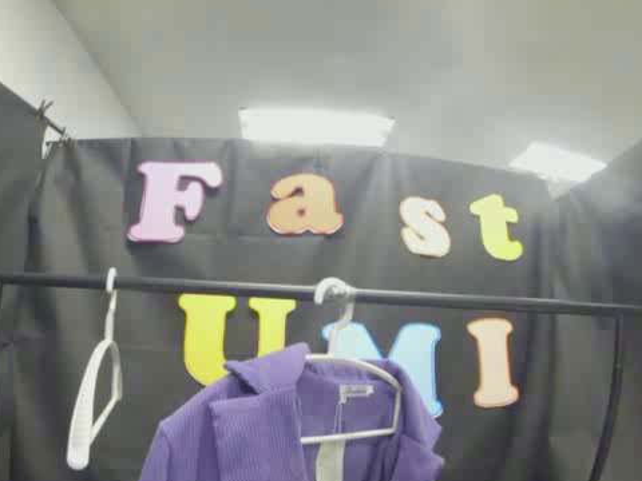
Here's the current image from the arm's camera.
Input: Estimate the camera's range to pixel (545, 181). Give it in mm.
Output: The camera is 1419mm from pixel (545, 181).
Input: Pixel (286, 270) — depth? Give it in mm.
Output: Its depth is about 1135mm.
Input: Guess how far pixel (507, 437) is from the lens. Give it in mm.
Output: About 946mm.
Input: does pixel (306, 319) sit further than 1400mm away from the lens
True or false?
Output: false
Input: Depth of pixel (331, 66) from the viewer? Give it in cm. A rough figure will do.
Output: Roughly 274cm.
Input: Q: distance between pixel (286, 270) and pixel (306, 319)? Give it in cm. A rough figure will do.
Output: Roughly 16cm.
